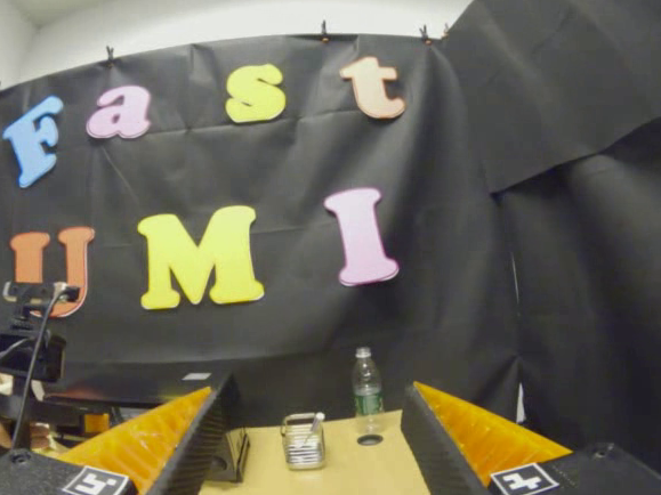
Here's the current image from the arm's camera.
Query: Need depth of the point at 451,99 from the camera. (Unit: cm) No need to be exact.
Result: The depth is 123 cm.
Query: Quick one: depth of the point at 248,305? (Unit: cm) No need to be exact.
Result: 100 cm.
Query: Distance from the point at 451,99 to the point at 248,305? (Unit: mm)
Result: It comes to 1097 mm.
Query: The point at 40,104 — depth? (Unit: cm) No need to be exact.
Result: 97 cm, roughly.
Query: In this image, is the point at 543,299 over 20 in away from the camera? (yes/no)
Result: Yes.
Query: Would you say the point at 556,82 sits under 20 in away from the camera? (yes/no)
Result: No.
